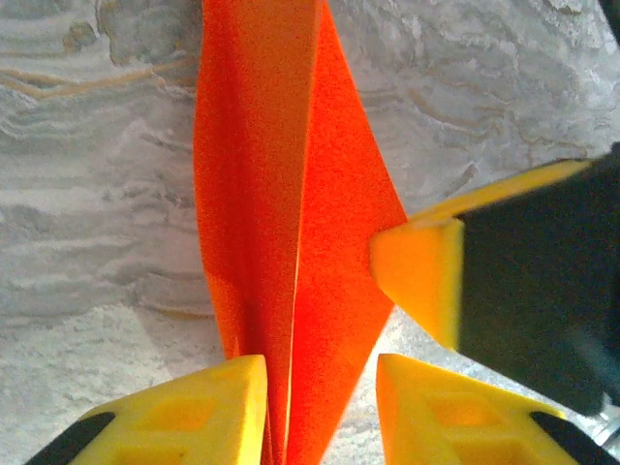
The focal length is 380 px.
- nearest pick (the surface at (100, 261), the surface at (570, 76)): The surface at (100, 261)
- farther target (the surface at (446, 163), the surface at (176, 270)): The surface at (446, 163)
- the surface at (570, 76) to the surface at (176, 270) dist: 23.4 cm
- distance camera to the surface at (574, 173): 8.4 cm
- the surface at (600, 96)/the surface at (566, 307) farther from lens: The surface at (600, 96)
